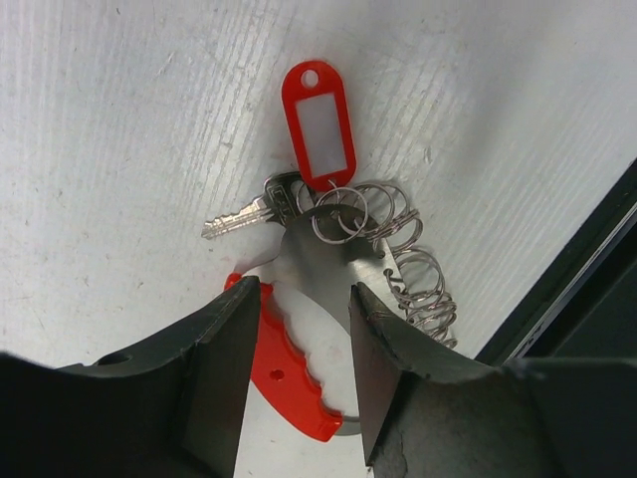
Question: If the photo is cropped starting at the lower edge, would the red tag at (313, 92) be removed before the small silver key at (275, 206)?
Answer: No.

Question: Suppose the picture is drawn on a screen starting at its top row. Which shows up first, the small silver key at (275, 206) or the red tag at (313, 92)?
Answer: The red tag.

